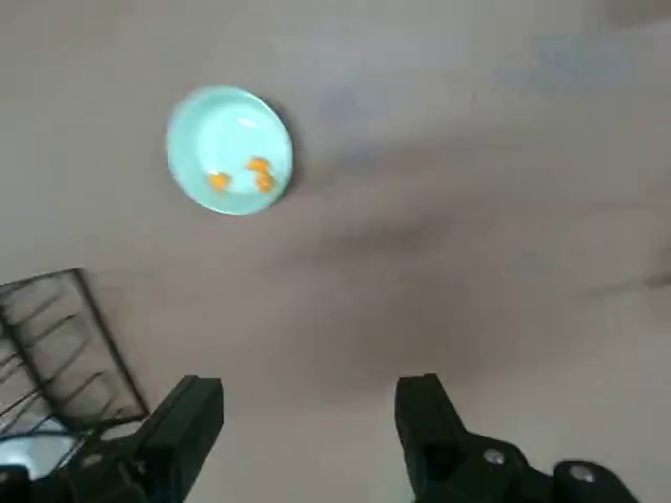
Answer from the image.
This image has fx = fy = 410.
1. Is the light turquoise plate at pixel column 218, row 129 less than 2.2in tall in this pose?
yes
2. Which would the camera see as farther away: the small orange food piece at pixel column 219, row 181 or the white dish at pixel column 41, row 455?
the white dish
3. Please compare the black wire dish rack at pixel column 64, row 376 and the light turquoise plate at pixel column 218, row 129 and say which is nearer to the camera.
the light turquoise plate
